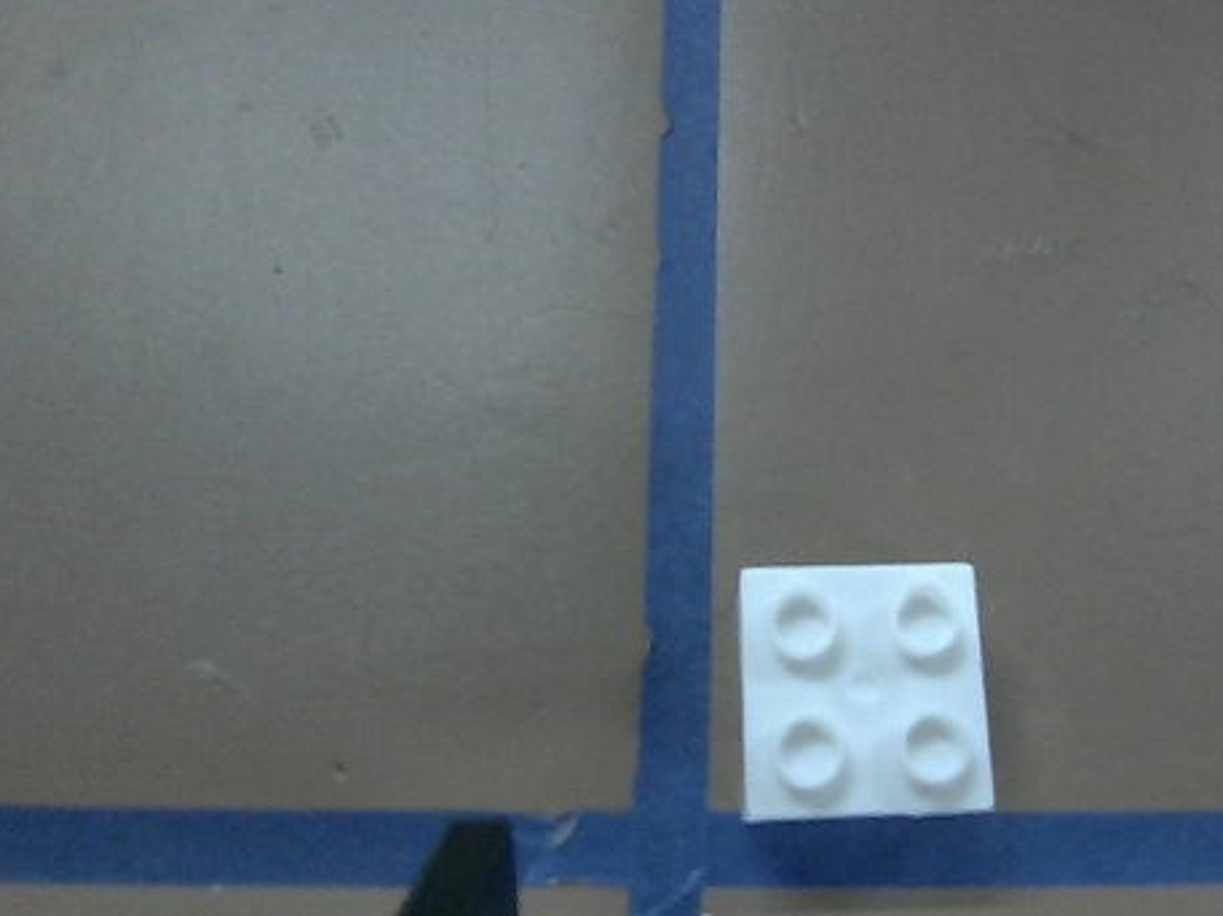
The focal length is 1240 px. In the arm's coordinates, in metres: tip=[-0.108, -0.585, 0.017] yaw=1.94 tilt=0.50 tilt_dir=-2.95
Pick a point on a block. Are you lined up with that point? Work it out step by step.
Block: at (863, 654)
Where the gripper would land: (863, 851)
Gap right in the picture ≈ -0.001 m
Gap up in the picture ≈ 0.024 m
Picture right, in the arm's axes = (cos(yaw), sin(yaw)) = (cos(1.94), sin(1.94)) = (-0.361, 0.933)
Picture up, in the arm's axes = (-sin(yaw), cos(yaw)) = (-0.933, -0.361)
Move = gap right × picture right + gap up × picture up = -0.001 × (-0.361, 0.933) + 0.024 × (-0.933, -0.361) = (-0.022, -0.010) m
Target = tip + move = (-0.108, -0.585) + (-0.022, -0.010) = (-0.130, -0.595) m
Length of the move = √((-0.022)² + (-0.010)²) = 0.024 m
Lined up (within 0.02 m)? 0.024 ≥ 0.02, so no
